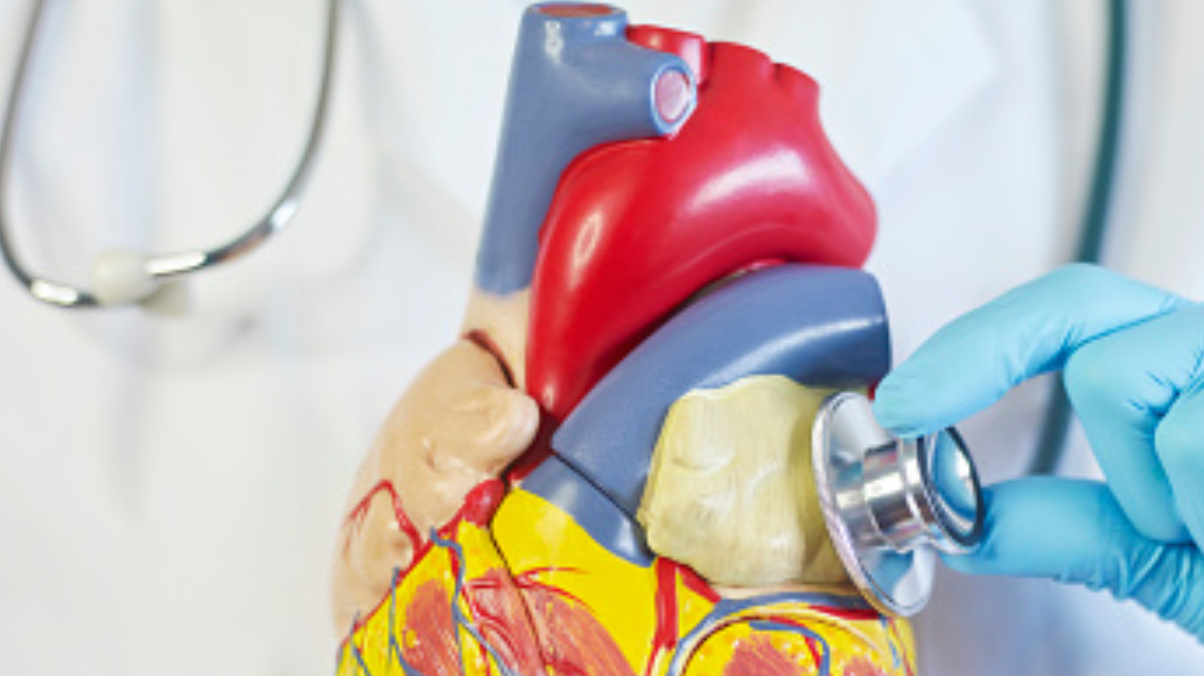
Answer this for the image: the stethoscope chest piece closer to the camera than point <15, 352>?
1) No 2) Yes
2)
Answer this for the image: point <344, 187> closer to the camera than the anatomical heart model?
1) No 2) Yes
1)
how far away is point <348, 1> from the camera in this shot
1) 38 in 2) 24 in
2)
i need the depth for point <376, 85>
1) 46 in 2) 24 in
2)
